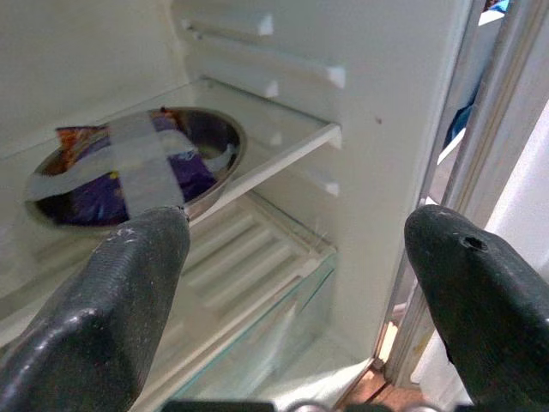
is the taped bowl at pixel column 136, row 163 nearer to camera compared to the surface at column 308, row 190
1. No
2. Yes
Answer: 2
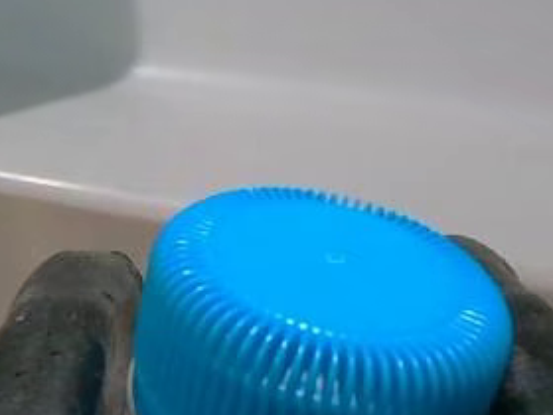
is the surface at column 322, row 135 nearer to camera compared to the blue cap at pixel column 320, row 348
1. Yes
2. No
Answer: 2
